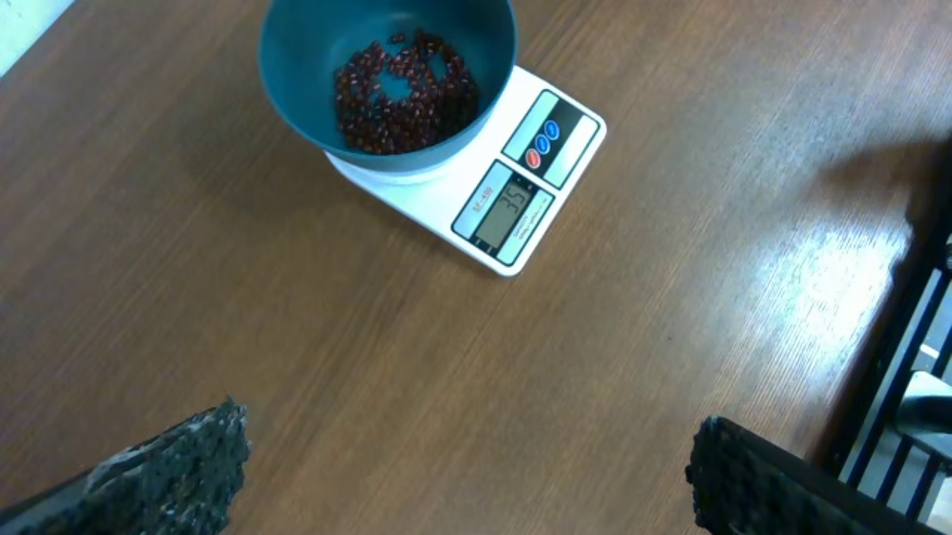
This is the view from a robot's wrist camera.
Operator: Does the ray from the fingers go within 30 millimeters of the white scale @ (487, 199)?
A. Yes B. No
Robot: B
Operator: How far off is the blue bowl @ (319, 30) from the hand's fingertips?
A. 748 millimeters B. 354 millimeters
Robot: B
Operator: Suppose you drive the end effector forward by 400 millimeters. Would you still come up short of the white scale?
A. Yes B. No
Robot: B
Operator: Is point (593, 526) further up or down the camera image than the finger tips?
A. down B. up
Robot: A
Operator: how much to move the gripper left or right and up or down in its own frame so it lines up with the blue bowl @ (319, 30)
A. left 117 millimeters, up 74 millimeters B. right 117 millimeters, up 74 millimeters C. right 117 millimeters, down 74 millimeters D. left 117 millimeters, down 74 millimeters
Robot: A
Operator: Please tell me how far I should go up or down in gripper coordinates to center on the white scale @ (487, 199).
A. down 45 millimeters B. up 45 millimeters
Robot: A
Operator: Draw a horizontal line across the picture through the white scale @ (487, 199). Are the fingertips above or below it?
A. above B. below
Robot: B
